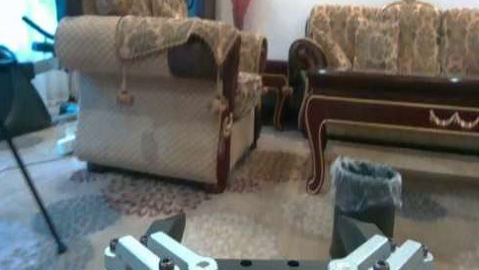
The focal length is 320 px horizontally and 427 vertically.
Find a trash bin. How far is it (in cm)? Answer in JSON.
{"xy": [365, 188], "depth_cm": 107.7}
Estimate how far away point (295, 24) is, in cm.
363.9
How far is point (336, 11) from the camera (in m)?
3.26
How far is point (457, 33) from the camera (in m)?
2.99
